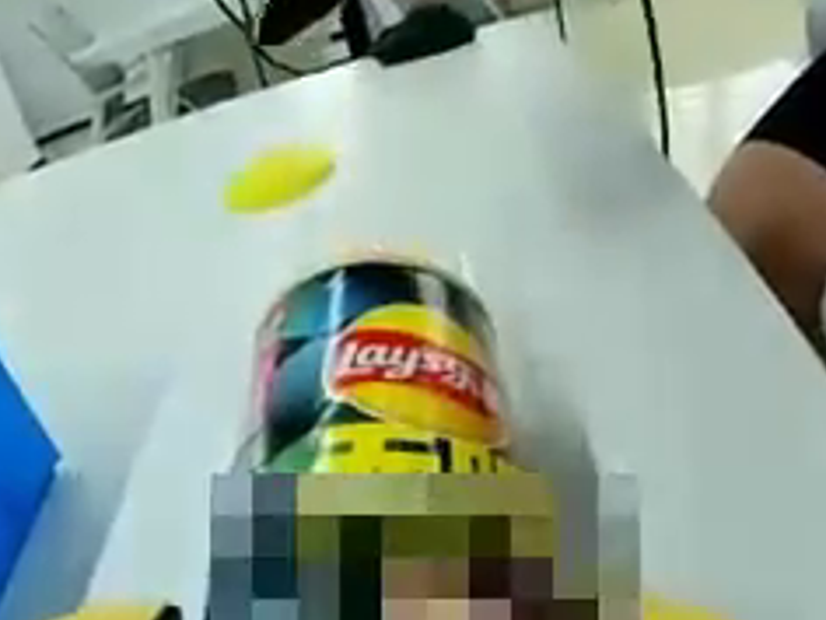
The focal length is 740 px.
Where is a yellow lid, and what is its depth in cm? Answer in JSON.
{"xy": [281, 173], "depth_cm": 46.5}
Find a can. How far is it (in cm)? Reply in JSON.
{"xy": [376, 355], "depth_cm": 15.3}
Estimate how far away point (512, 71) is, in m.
0.516
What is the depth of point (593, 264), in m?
0.277
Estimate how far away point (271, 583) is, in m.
0.094
